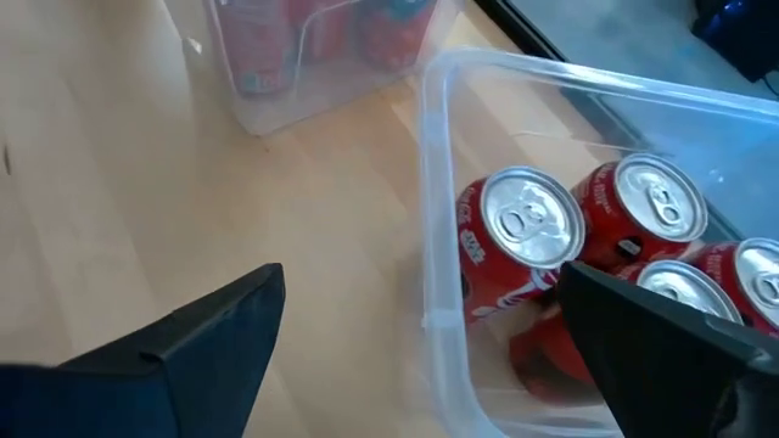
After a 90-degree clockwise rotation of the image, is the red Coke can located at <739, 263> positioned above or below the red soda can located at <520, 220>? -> below
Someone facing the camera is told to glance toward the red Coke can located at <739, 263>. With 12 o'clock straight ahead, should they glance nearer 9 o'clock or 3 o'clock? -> 9 o'clock
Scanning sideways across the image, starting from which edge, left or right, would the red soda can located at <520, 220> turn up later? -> left
